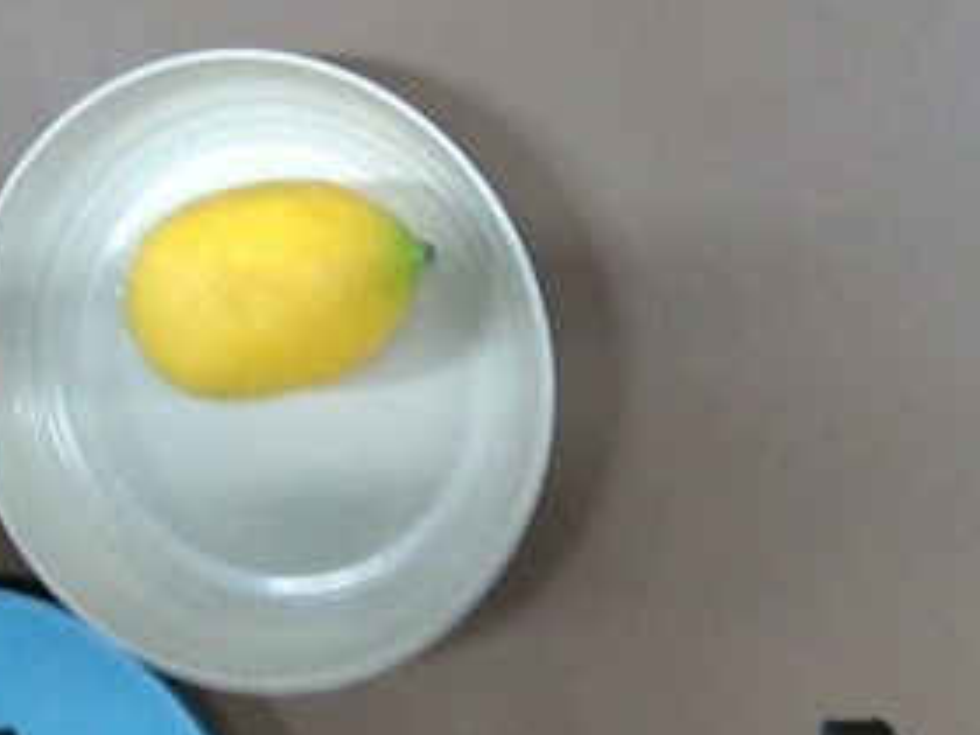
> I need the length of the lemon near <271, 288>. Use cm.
About 9.2 cm
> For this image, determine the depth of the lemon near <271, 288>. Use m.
About 0.384 m
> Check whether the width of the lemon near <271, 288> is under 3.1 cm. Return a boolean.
False
